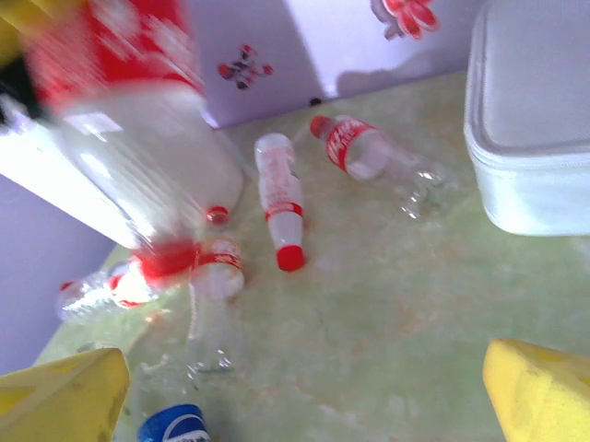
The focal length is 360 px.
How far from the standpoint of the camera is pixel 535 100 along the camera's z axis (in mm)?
263

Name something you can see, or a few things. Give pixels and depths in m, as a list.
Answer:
- white box [535, 138]: 0.244 m

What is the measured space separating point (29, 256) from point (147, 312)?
1.045ft

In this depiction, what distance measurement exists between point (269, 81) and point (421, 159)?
349mm

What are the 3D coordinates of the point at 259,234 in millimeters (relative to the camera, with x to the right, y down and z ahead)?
(-51, 17, 486)

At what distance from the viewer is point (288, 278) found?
410 millimetres

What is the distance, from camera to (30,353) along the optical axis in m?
0.649

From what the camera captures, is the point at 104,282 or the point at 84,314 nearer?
the point at 104,282

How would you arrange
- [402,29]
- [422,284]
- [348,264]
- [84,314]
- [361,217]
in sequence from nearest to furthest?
[422,284] < [348,264] < [361,217] < [402,29] < [84,314]

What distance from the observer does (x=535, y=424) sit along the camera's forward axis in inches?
2.92

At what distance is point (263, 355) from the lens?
14.31 inches

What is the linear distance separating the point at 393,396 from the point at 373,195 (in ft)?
0.723

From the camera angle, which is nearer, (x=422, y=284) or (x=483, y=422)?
(x=483, y=422)

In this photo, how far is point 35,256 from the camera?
0.657 metres

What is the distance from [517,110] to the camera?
0.267 metres

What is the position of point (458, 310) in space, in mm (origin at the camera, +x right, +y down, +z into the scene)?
(132, 73, 293)

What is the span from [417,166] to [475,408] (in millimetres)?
245

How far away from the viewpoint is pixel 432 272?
12.78 inches
